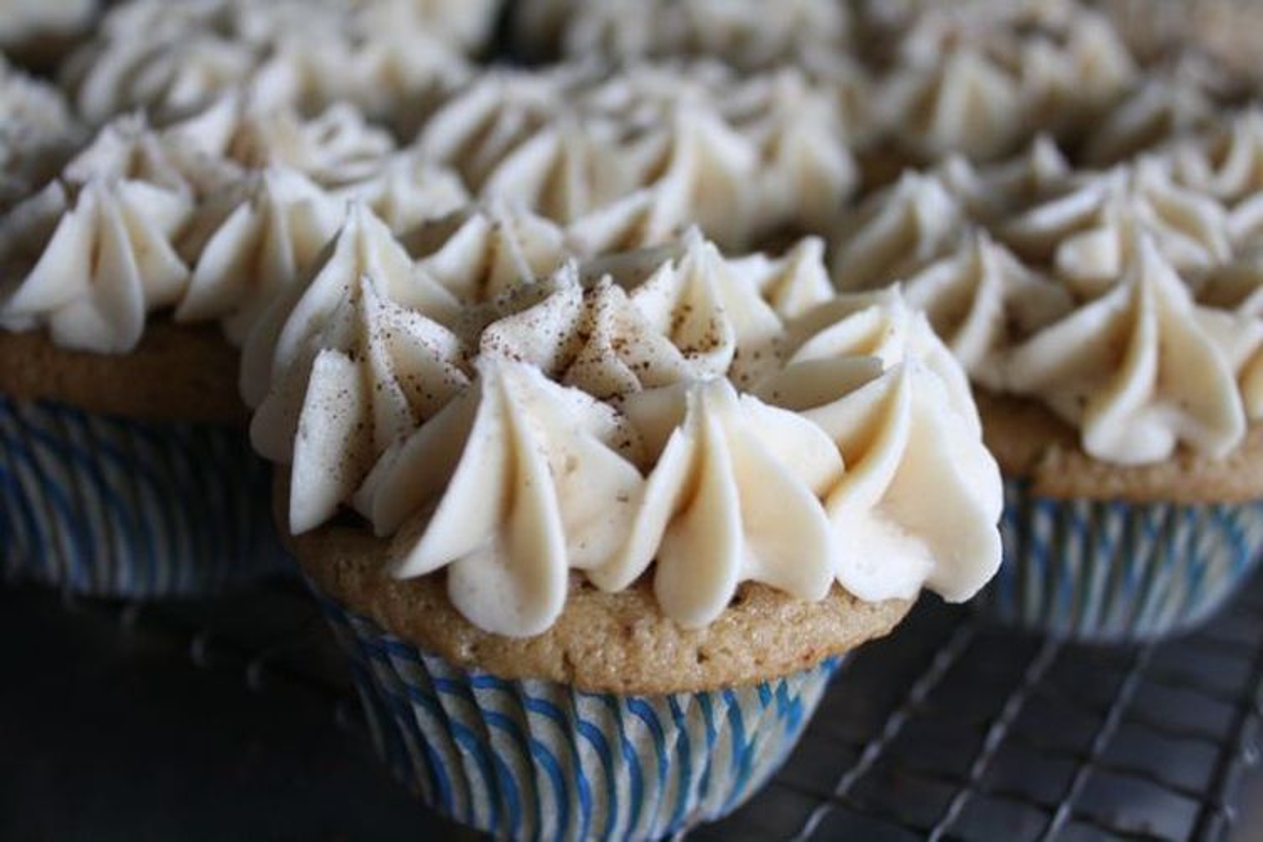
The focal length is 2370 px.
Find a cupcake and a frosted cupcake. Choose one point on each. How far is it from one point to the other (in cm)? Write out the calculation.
Cupcake: at (616, 519), depth ≈ 23.4 cm
Frosted cupcake: at (649, 151), depth ≈ 33.8 cm
Offset in the image plane ≈ 4.8 cm
Depth offset = 33.8 - 23.4 = 10.4 cm
Total distance = √(offset in the image plane² + depth offset²) = √(4.8² + 10.4²) = 11.5 cm
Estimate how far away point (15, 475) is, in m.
0.311
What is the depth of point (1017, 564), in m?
0.322
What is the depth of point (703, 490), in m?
0.236
